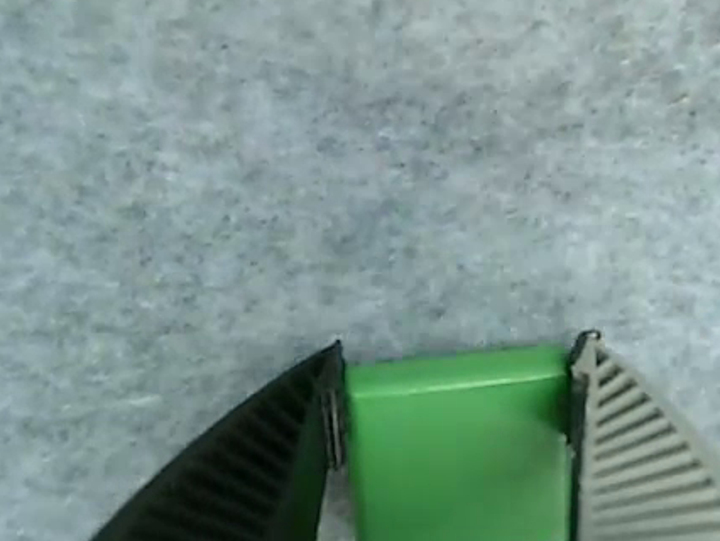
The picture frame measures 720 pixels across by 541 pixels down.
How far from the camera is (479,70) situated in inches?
4.23

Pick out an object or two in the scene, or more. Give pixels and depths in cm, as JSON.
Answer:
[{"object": "green square block", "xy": [457, 453], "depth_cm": 12.6}]

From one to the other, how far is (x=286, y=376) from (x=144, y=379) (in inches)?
1.27

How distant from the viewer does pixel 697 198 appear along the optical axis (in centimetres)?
11.4

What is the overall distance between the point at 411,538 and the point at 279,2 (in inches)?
3.58

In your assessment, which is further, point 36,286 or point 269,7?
point 36,286

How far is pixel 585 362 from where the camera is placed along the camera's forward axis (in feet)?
0.375

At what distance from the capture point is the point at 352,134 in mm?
113

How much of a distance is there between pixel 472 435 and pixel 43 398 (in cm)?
7.6

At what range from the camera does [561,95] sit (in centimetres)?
10.8

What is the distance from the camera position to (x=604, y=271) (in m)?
0.121

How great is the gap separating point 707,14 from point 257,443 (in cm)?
8.5

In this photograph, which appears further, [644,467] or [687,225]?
[687,225]

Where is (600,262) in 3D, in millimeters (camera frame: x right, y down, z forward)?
(39, -1, 121)

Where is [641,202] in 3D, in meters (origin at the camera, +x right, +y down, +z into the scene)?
(0.043, -0.011, 0.115)

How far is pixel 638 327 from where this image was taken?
0.126 metres

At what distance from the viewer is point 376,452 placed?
0.411ft

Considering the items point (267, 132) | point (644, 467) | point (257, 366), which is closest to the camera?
point (644, 467)
